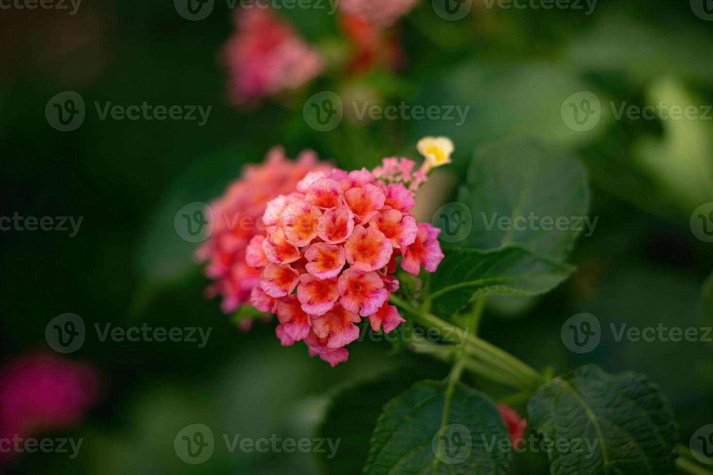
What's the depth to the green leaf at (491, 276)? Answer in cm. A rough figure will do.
Estimated at 13 centimetres.

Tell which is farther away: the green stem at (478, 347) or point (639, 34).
Point (639, 34) is more distant.

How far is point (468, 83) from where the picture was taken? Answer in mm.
200 millimetres, roughly.

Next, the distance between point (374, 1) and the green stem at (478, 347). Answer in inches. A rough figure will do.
About 4 inches apart.

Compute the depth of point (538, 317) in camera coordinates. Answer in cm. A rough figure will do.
Approximately 20 centimetres.

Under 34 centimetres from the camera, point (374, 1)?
Yes

